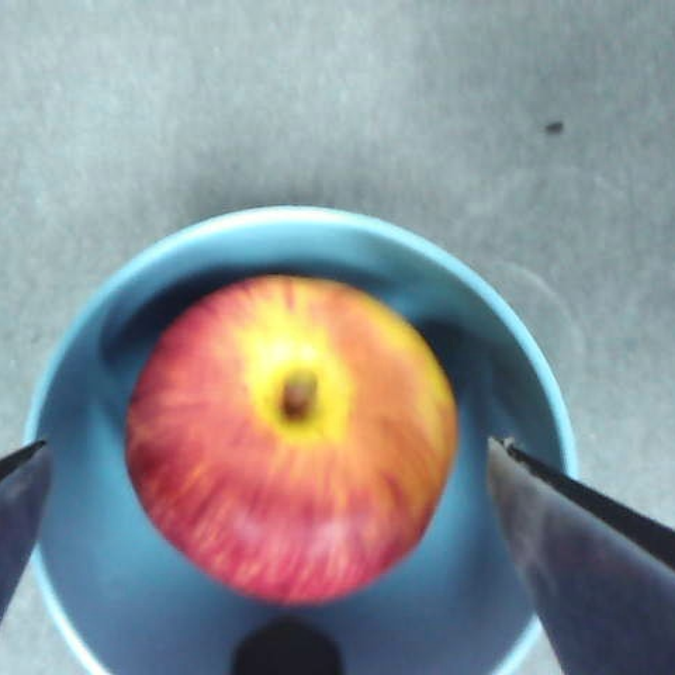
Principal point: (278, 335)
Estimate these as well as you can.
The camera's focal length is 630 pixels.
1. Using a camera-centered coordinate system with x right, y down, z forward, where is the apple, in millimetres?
3, 21, 131
